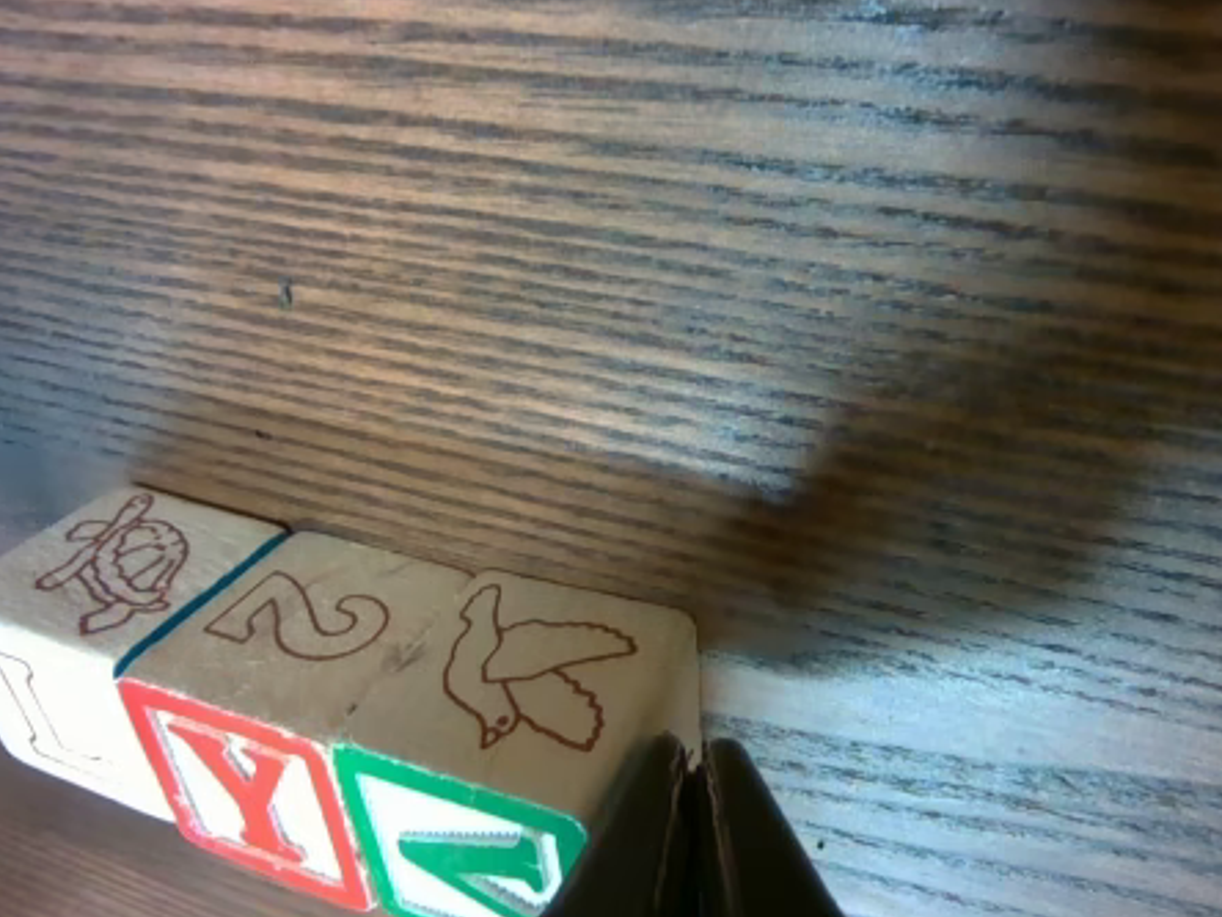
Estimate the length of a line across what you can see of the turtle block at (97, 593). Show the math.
True span ~ 3.8 cm
Edges: (30, 763), (139, 489)
Span in the image = sqrt((139 - 30)**2 + (763 - 489)**2) = 295 px
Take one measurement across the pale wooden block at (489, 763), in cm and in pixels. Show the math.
True span ~ 4.3 cm
Edges: (375, 884), (643, 603)
Span in the image = sqrt((643 - 375)**2 + (884 - 603)**2) = 388 px
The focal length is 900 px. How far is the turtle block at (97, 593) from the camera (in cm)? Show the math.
Depth = focal length * true span / span in the image = 900 * 3.8 / 295 = 11.6 cm
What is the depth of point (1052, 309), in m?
0.074
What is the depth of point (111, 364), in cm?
12.0
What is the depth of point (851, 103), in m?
0.072
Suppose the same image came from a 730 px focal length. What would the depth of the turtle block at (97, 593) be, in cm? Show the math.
Depth = focal length * true span / span in the image = 730 * 3.8 / 295 = 9.4 cm
